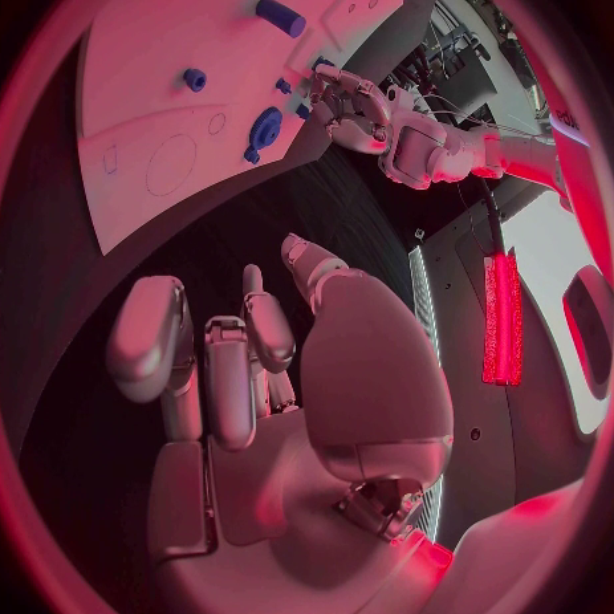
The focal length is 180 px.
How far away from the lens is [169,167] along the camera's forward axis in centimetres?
13.0

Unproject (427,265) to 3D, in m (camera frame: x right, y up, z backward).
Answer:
(1.632, 0.443, -2.079)

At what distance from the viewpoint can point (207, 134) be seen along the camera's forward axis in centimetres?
14.4

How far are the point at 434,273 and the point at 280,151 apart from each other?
7.525 feet

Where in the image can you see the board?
(145, 108)

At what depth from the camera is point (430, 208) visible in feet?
6.800

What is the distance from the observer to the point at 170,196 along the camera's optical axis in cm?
16.1

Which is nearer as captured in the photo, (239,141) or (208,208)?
(239,141)

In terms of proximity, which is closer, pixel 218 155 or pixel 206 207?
pixel 218 155

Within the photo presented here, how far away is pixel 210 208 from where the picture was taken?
0.937 feet

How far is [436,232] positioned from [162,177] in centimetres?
306.8

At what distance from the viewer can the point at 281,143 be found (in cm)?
32.0

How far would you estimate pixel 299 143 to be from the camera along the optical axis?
404 mm

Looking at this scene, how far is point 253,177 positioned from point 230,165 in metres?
0.131

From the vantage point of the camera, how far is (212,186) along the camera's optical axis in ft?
0.800

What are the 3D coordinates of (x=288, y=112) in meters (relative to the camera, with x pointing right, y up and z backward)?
(-0.029, 0.271, -0.238)

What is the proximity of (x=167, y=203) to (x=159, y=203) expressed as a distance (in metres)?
0.014

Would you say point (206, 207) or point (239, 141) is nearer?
point (239, 141)
